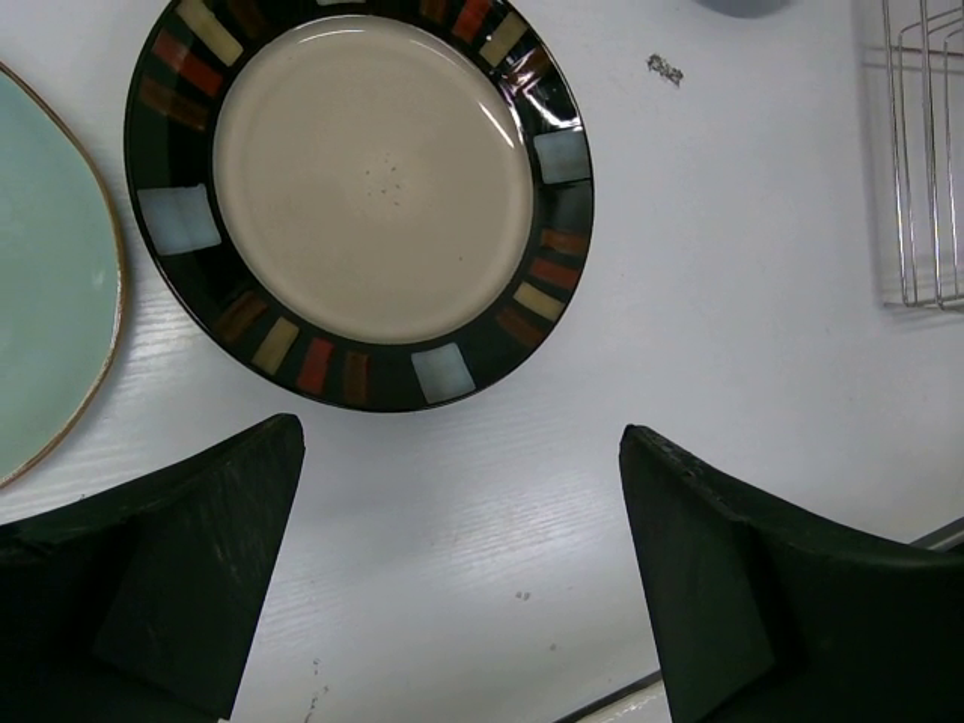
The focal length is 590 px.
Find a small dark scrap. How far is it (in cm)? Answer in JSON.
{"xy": [657, 64], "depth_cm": 37.1}
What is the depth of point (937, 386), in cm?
51.0
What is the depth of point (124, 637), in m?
0.077
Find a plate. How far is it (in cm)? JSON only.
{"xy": [359, 176], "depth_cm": 28.5}
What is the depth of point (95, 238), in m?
0.231
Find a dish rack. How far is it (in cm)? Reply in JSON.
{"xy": [919, 41], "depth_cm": 48.4}
